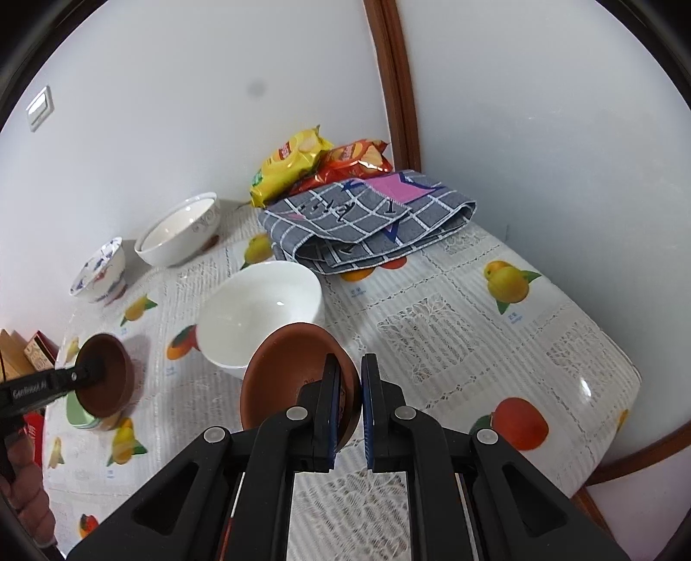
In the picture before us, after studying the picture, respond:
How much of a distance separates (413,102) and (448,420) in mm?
629

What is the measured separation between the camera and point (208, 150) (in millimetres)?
451

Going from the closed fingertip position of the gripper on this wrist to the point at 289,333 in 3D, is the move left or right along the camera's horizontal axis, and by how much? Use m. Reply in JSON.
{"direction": "left", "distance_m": 0.030}

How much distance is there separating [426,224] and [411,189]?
8.7 cm

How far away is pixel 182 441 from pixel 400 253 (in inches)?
12.73

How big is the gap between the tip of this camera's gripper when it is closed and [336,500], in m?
0.120

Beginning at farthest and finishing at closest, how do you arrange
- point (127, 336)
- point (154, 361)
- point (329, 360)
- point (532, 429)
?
point (127, 336)
point (154, 361)
point (532, 429)
point (329, 360)

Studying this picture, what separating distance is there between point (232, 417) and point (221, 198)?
49.6cm

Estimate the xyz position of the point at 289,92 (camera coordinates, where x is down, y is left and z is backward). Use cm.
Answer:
(-43.4, 13.2, -44.0)

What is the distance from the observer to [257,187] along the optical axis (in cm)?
45.0

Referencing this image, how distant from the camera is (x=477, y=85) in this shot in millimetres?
316

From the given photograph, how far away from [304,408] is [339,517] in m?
0.142

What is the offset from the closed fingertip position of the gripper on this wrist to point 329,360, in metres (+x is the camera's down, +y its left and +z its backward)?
(-0.009, 0.010, 0.020)

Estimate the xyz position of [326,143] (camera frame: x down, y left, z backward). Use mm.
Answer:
(-261, 42, -408)

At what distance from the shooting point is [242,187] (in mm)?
536

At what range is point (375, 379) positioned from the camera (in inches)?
3.80

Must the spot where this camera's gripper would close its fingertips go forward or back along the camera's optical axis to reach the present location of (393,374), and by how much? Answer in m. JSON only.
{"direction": "forward", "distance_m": 0.093}

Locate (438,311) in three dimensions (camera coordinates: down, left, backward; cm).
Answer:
(1.7, -8.8, -25.9)

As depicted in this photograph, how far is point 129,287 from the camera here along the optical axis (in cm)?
41.6

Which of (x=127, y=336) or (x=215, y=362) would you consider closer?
(x=215, y=362)

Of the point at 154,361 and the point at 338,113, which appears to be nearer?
the point at 154,361

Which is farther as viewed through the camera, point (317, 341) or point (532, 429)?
point (532, 429)

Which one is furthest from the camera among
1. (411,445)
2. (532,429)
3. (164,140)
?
(164,140)

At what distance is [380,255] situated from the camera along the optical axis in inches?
12.22

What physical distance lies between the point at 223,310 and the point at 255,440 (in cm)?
21.1

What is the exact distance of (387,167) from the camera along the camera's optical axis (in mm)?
416

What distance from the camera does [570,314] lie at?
21.5cm
